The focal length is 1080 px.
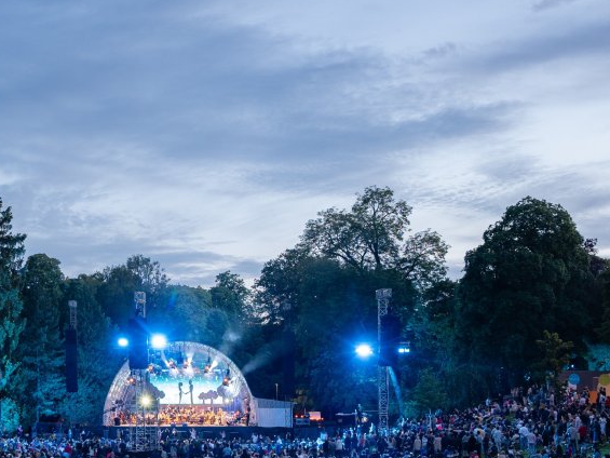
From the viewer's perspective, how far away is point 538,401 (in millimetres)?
47880

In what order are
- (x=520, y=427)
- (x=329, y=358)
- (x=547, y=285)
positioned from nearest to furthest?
(x=520, y=427), (x=547, y=285), (x=329, y=358)

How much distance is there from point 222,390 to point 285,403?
364 inches

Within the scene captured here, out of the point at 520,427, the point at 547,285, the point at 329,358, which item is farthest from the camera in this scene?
the point at 329,358

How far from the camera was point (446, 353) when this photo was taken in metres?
65.5

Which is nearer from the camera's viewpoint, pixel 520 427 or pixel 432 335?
pixel 520 427

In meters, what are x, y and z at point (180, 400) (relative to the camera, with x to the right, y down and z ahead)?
(-6.30, 8.70, 54.11)

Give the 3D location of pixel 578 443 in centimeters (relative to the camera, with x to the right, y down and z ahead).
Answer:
(861, 685, 3532)

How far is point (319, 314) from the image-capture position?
7491 centimetres

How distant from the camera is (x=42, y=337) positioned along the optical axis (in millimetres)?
64543

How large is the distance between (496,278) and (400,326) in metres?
21.1

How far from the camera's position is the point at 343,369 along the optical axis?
7130 centimetres

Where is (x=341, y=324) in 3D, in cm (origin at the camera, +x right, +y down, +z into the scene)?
(241, 650, 7363)

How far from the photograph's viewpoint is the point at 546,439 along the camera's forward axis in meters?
36.1

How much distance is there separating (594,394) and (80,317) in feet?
113

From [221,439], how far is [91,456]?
11308 mm

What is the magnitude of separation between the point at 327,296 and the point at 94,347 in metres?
16.8

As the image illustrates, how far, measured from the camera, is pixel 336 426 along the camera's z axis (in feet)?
175

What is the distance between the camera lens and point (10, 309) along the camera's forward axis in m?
61.4

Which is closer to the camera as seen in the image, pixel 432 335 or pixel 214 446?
pixel 214 446

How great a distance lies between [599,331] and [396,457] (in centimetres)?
2827

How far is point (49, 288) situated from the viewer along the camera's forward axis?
67.1 m
